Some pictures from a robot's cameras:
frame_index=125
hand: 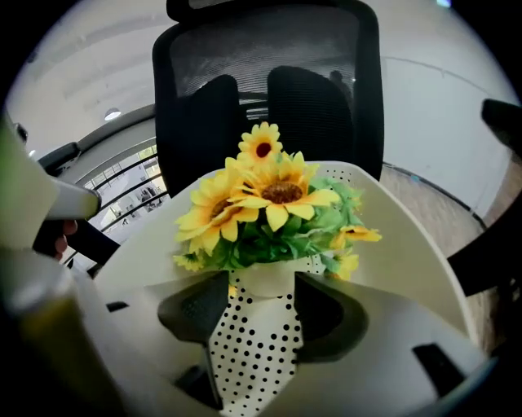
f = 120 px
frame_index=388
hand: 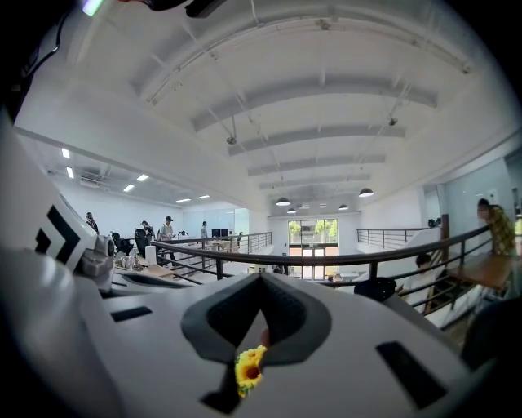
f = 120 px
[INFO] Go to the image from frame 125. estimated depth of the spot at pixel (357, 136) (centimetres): 14.9
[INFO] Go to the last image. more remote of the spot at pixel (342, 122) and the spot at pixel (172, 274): spot at pixel (342, 122)
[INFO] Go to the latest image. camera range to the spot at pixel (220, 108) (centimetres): 198.9
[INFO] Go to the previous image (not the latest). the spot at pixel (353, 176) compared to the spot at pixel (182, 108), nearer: spot at pixel (353, 176)
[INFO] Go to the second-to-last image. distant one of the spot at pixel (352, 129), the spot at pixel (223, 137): spot at pixel (223, 137)
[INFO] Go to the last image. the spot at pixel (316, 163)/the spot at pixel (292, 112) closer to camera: spot at pixel (292, 112)
